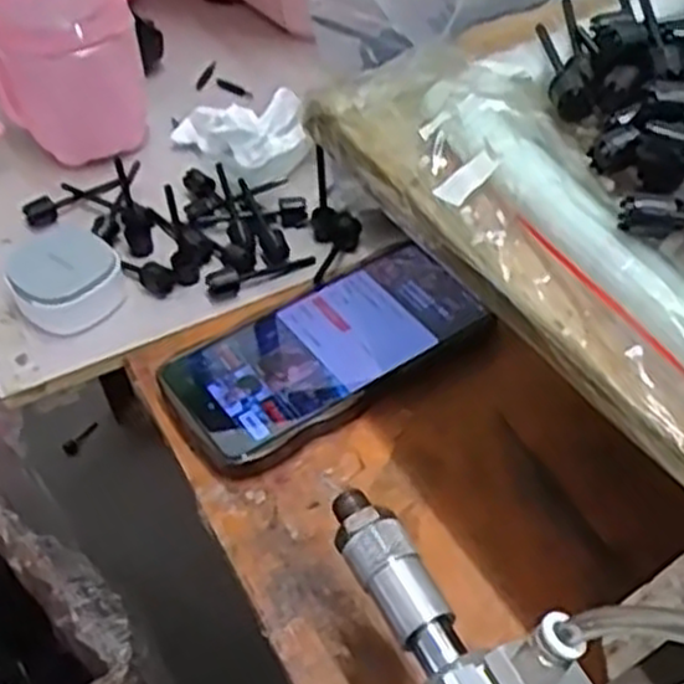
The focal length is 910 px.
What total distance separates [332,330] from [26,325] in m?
0.169

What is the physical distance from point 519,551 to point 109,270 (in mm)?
256

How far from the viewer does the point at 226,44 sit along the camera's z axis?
2.262 ft

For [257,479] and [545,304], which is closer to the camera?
[545,304]

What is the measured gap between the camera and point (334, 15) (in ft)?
1.750

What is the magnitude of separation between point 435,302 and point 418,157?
13.2cm

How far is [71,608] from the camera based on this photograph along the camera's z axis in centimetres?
67.4

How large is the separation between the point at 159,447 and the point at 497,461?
0.970 metres

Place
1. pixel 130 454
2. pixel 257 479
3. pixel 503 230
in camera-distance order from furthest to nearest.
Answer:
pixel 130 454 > pixel 257 479 > pixel 503 230

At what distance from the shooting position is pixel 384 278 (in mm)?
492

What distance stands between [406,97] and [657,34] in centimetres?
10.1

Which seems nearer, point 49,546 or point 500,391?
point 500,391

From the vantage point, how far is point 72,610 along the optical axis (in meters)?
0.673

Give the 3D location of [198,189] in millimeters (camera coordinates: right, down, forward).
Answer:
(-85, -90, 551)

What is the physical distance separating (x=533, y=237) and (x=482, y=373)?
14.7cm

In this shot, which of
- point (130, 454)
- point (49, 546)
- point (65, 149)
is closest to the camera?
point (65, 149)

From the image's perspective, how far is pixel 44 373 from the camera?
1.569 ft

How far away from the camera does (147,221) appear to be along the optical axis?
541 mm

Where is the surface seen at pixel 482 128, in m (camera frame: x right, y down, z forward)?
(0.053, -0.081, 0.347)

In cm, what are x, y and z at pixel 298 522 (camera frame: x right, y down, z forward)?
(-1.9, 8.1, 40.8)

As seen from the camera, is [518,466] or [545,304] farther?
[518,466]

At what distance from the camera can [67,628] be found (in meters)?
0.691

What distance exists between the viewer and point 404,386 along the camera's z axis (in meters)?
0.451
